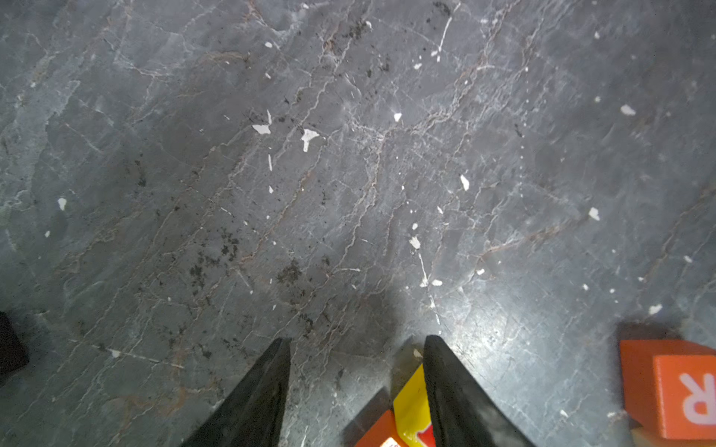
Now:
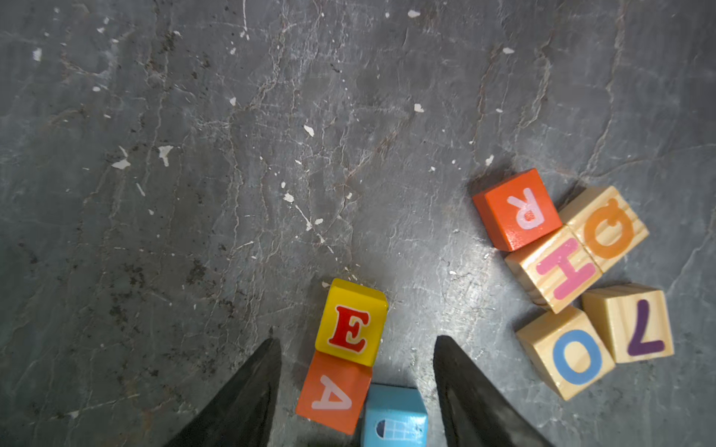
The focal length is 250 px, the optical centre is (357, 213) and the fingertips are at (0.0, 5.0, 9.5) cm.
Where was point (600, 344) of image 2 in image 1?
out of view
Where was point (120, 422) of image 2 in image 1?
[154, 386]
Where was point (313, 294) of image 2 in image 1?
[400, 358]
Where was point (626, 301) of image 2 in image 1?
out of view
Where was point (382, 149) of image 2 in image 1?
[536, 240]
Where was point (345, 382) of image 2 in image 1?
out of view
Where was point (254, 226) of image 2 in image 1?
[368, 255]
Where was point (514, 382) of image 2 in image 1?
out of view
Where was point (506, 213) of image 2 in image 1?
[673, 391]
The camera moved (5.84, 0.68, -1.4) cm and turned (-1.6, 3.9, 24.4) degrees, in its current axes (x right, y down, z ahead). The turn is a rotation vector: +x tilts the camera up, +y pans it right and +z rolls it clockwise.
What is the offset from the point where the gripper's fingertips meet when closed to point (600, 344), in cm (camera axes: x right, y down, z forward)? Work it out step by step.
In image 1: out of view, so can't triangulate
Depth: about 11.9 cm
Right of the camera: about 11.6 cm
Down from the camera: about 5.9 cm
Offset = (right, down, depth) - fingertips = (11.6, 5.9, 11.9) - (0.0, 5.0, 9.5) = (11.6, 0.9, 2.4) cm
Between the fingers? no
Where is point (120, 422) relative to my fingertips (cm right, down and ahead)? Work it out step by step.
In image 1: (154, 386)
Lens distortion: small
With the camera's turn undone = (154, 386) rotated by (1.6, -3.9, -24.4) degrees = (223, 457)
Disparity in x = 223 - 120 = 103 px
Pixels from centre = 223 - 357 = -134 px
Depth = (focal length * move right - pixels from centre * move ahead) / disparity = (250 * 5.84 - (-134) * (-1.4)) / 103 = (1460 - 187.6) / 103 = 1272.4 / 103 = 12.4 cm
Right of the camera: about -11.8 cm
Down from the camera: about 9.8 cm
Offset = (right, down, depth) - fingertips = (-11.8, 9.8, 12.4) - (0.0, 5.0, 9.5) = (-11.8, 4.8, 2.9) cm
Between the fingers? no
